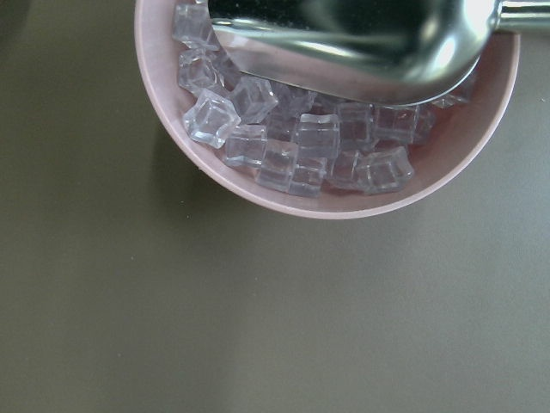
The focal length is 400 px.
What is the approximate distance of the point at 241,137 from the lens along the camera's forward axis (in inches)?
9.48

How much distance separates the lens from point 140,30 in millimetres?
200

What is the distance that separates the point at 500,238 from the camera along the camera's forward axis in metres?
0.30

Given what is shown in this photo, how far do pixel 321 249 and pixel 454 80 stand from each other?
5.64 inches

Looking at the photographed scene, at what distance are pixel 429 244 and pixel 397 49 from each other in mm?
154

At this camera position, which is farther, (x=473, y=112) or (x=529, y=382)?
(x=529, y=382)

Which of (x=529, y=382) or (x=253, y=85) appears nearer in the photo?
(x=253, y=85)

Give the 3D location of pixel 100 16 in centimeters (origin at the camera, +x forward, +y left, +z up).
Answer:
(29.8, 13.2, 14.2)

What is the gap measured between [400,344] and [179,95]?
0.757 feet

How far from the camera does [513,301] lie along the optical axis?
0.30 metres

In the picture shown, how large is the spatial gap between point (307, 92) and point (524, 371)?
259 millimetres

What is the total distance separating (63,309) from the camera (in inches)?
11.17

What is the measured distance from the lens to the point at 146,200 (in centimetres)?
29.1

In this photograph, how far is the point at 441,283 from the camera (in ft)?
0.97

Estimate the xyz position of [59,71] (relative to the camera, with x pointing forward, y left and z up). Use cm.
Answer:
(29.4, 16.1, 9.9)

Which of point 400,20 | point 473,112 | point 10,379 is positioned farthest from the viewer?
point 10,379

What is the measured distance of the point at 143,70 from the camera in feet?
0.65

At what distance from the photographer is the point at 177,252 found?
0.29 m

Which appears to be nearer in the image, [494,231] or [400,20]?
[400,20]

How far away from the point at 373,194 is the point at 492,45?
0.338ft

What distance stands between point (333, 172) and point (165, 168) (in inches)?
4.94

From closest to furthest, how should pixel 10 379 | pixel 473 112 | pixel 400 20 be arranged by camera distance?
pixel 400 20, pixel 473 112, pixel 10 379

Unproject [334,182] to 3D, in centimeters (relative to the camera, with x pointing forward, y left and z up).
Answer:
(25.2, -3.7, 1.4)
